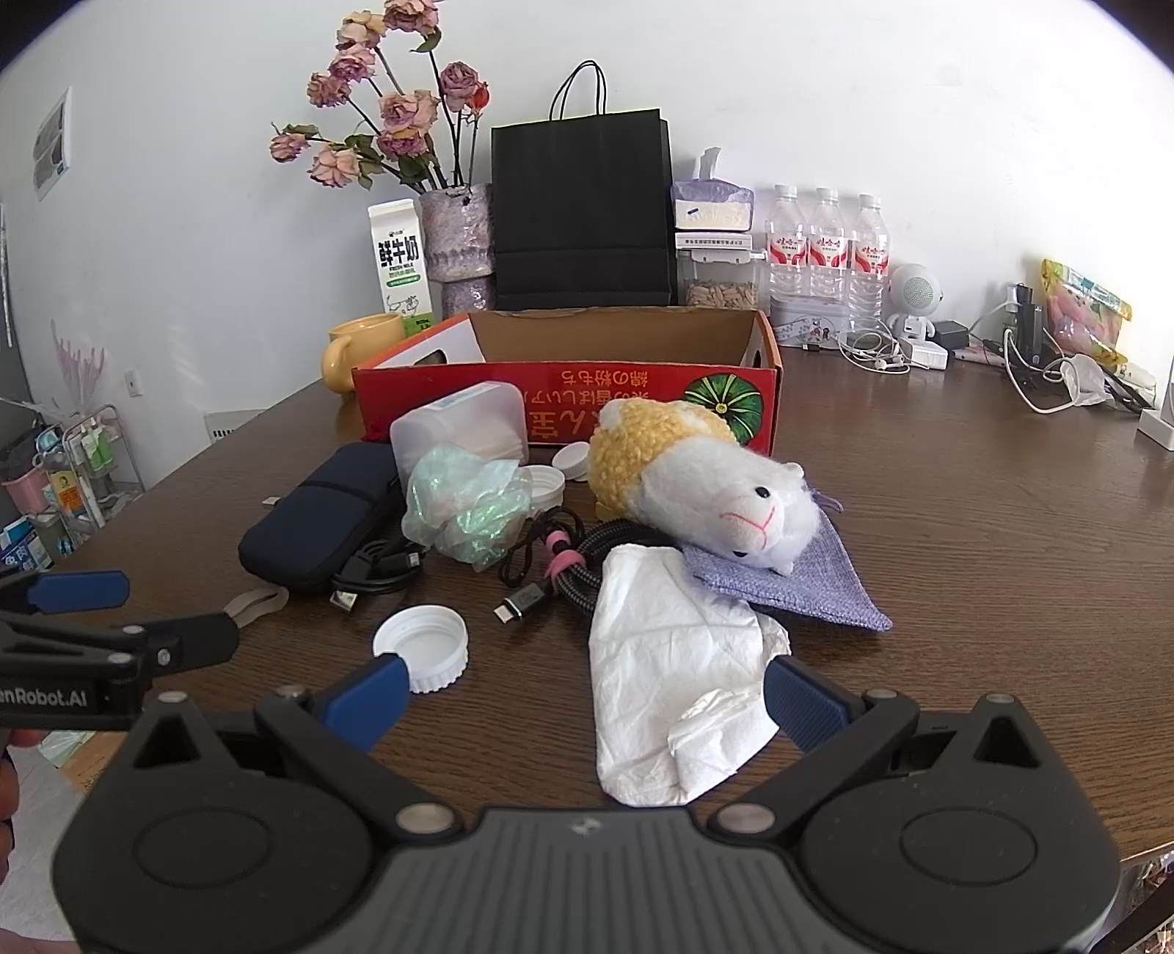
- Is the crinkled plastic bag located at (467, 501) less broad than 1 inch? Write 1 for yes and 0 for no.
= 0
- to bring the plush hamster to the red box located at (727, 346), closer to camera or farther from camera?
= farther
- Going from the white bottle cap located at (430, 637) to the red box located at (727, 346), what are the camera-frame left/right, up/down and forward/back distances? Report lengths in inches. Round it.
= 8 to the right, 9 up and 12 forward
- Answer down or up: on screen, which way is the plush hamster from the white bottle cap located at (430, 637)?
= up
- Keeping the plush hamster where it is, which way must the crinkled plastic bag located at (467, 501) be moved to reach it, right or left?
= right
